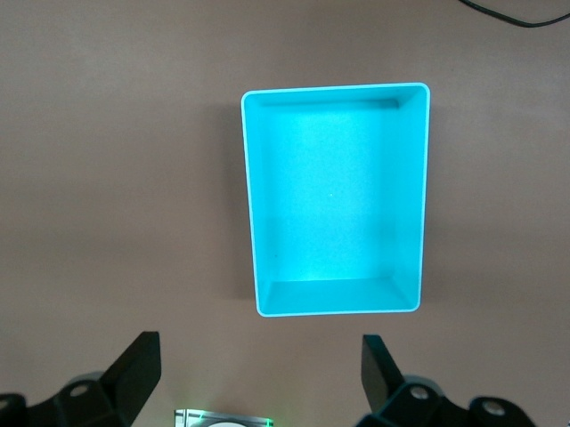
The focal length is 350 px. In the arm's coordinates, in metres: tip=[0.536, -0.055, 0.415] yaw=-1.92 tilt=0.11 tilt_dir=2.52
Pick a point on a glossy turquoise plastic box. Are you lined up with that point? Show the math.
Glossy turquoise plastic box: pixel (337, 155)
Going straight down, the gripper lands at: (285, 196)
Offset right in the image ≈ 0.084 m
Offset up in the image ≈ 0.067 m
Image right, in the arm's axes = (cos(yaw), sin(yaw)) = (cos(-1.92), sin(-1.92)) = (-0.342, -0.940)
Image up, in the arm's axes = (-sin(yaw), cos(yaw)) = (0.940, -0.342)
Move = offset right × image right + offset up × image up = 0.084 × (-0.342, -0.940) + 0.067 × (0.940, -0.342) = (0.034, -0.102) m
Target = tip + move = (0.536, -0.055) + (0.034, -0.102) = (0.570, -0.157) m
Distance to move = √(0.034² + (-0.102)²) = 0.108 m
Lined up (within 0.02 m)? 0.108 ≥ 0.02, so no
